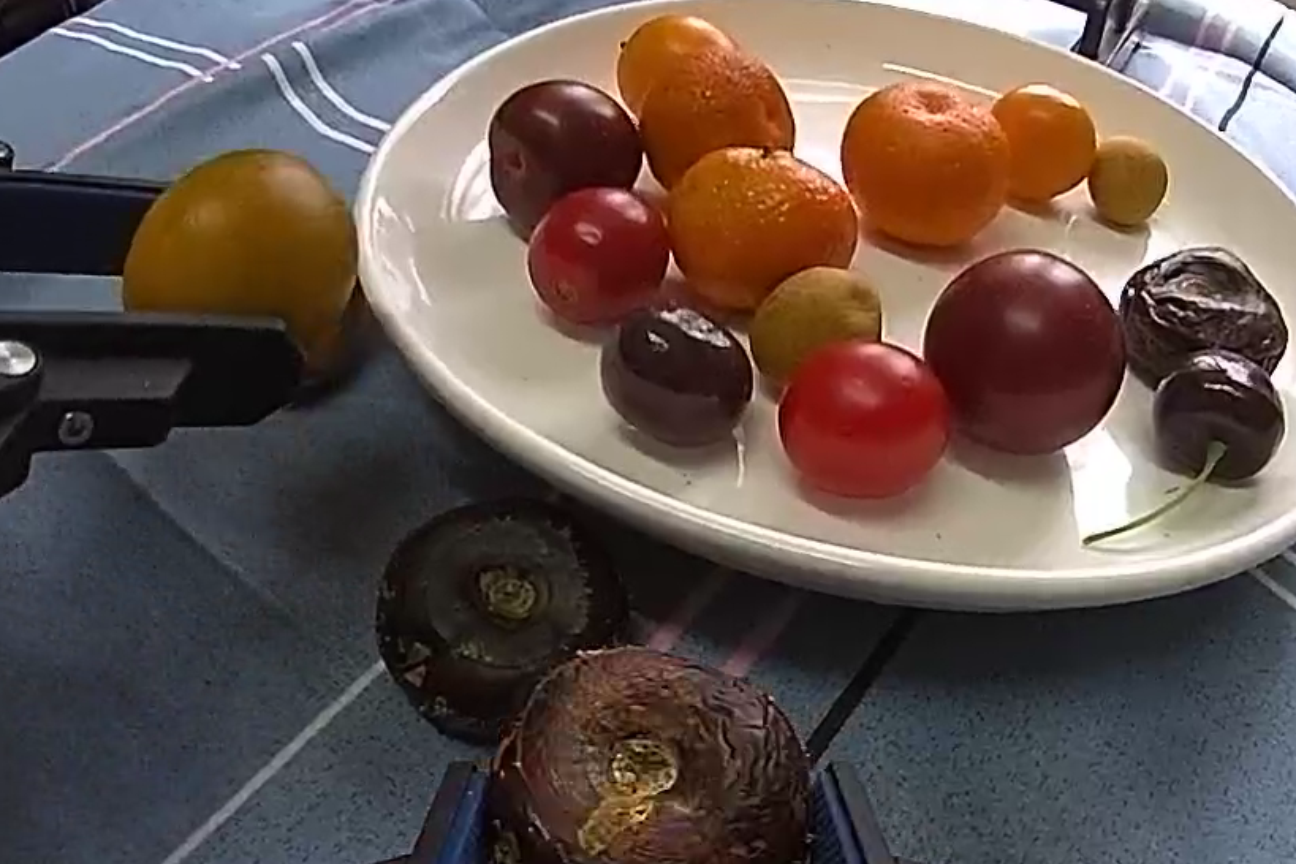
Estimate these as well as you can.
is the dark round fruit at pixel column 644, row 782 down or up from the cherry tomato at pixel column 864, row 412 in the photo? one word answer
down
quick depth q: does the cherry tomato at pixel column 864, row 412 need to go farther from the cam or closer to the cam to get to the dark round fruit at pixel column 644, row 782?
closer
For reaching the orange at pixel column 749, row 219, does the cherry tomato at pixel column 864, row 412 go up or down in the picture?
up
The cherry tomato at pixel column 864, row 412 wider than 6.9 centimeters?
nope
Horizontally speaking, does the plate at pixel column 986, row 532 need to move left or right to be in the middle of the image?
left
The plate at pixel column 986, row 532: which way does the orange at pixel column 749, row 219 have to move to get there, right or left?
right
